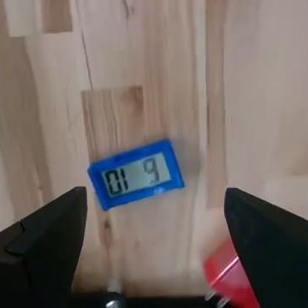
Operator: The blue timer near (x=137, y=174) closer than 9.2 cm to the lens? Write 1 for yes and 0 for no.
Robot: 0
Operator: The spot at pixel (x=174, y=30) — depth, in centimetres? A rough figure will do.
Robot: 19
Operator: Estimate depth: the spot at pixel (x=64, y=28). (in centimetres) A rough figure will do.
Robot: 19
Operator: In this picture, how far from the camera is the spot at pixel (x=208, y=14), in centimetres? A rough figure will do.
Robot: 19
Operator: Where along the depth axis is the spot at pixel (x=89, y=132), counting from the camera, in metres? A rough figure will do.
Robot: 0.20
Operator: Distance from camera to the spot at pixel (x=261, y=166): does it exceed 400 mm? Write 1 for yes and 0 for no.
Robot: 0
